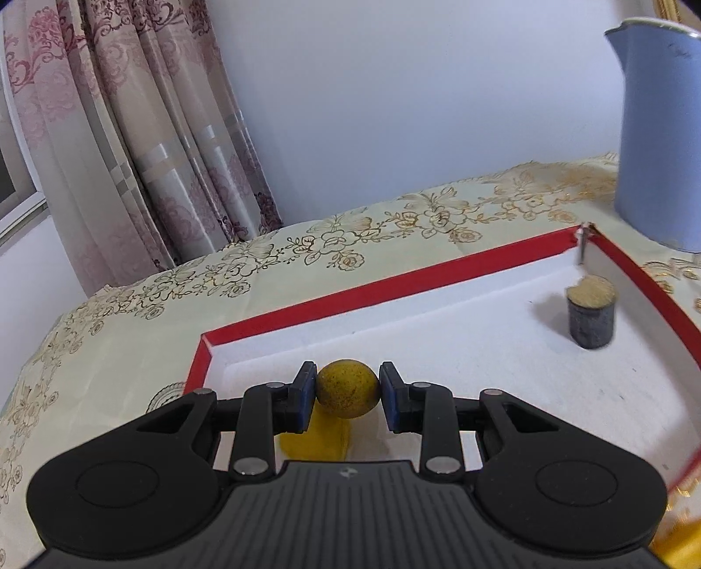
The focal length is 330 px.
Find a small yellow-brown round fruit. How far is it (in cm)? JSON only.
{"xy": [346, 386], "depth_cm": 13.2}
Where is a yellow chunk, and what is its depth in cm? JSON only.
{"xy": [324, 441], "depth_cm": 15.4}
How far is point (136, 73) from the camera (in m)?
0.485
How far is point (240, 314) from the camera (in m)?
0.295
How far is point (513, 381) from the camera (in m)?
0.170
